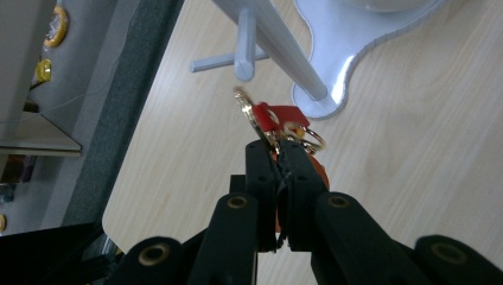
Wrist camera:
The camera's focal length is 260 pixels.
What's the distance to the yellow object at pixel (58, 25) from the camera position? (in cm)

roughly 190.8 centimetres

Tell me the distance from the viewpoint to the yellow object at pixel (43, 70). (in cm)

roughly 194.4 centimetres

